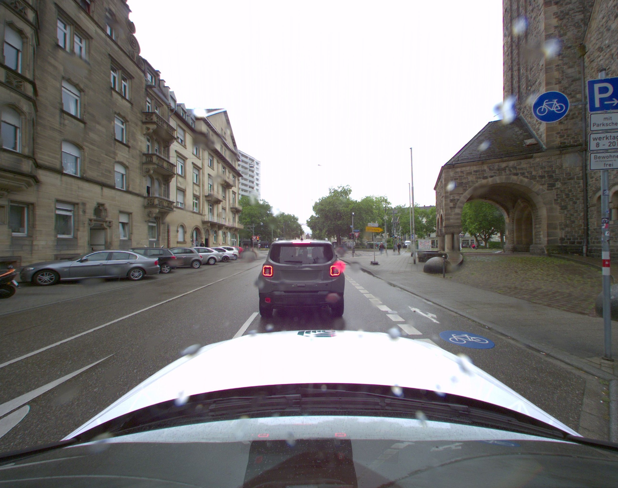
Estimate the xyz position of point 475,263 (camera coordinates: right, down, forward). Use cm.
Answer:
(885, 110, 1259)

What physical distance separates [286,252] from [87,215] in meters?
17.4

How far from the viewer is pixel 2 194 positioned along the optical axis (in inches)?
416

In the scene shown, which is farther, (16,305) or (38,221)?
(38,221)

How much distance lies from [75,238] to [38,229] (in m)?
2.14

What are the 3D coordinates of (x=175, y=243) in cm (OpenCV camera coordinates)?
(-1460, 12, 2448)

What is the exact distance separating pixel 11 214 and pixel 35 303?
838cm

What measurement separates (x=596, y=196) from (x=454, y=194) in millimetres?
6665

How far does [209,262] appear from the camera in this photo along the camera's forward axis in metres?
19.5

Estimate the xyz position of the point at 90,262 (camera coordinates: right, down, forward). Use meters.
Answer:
(-9.46, 0.84, 9.83)

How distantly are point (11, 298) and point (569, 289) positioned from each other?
16688mm

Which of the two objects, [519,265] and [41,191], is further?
[41,191]

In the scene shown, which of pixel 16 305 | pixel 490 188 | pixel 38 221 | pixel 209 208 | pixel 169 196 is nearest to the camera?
pixel 16 305

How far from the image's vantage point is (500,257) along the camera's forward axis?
14.1 metres

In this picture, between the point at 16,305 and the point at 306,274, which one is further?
the point at 16,305

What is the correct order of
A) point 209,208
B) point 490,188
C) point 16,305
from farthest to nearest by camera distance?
point 209,208 → point 490,188 → point 16,305

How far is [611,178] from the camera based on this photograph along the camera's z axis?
11.6 metres

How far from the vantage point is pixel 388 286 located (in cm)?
854

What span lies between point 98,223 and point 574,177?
98.7 ft

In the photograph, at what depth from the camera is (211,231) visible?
110 feet

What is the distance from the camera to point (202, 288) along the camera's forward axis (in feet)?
28.2

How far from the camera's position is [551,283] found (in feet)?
24.4

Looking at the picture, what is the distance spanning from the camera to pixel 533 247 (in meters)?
15.5
